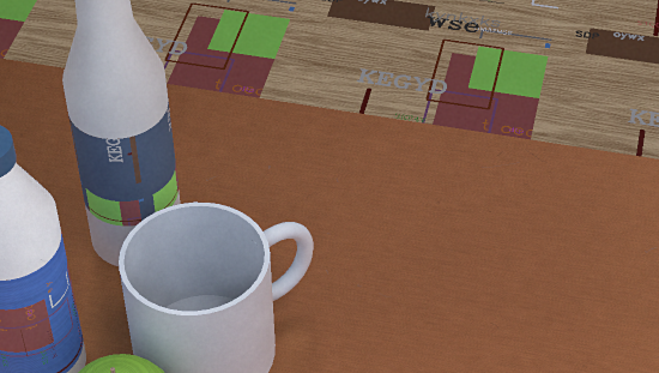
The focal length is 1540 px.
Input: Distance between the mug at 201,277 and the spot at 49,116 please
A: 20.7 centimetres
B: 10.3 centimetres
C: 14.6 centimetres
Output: A
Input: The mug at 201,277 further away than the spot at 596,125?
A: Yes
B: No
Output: B
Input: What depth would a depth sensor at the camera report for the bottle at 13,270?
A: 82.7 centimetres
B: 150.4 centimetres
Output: A
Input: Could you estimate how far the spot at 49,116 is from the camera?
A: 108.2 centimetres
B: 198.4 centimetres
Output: A
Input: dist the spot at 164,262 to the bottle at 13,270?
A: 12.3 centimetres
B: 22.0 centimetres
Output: A
